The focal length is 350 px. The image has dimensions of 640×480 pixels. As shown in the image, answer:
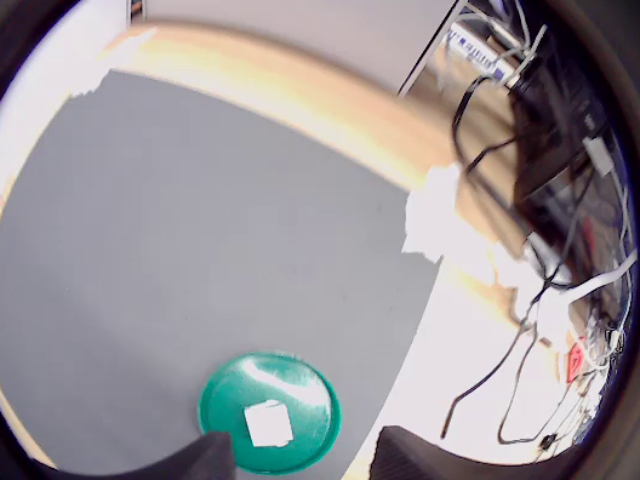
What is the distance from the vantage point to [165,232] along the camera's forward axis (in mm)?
201

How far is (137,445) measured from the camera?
0.496ft

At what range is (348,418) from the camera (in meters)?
0.19

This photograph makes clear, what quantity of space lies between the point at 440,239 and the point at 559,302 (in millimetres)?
167

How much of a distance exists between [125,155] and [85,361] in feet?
0.51

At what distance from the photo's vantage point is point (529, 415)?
0.22 meters

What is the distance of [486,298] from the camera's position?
0.24m

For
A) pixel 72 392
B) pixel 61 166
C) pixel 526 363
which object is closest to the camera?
pixel 72 392

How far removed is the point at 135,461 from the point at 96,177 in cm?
21.5

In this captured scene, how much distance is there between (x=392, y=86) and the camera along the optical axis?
27.1 cm

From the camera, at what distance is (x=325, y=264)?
0.714ft

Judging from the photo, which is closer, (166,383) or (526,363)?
(166,383)

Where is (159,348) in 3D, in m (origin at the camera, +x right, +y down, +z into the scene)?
(-0.097, 0.066, 0.180)

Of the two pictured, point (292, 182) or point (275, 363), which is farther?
point (292, 182)

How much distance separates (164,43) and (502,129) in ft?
1.26

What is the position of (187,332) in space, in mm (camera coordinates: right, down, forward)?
(-79, 55, 187)

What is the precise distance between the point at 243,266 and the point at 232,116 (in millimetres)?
113

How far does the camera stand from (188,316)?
19.0cm

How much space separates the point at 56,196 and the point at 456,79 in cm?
42.4

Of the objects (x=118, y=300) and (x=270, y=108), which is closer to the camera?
(x=118, y=300)

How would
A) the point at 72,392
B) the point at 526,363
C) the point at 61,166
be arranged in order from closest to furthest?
1. the point at 72,392
2. the point at 61,166
3. the point at 526,363

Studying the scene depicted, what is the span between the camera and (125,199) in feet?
0.66

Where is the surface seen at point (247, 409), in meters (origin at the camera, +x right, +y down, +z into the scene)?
(-0.040, 0.097, 0.173)
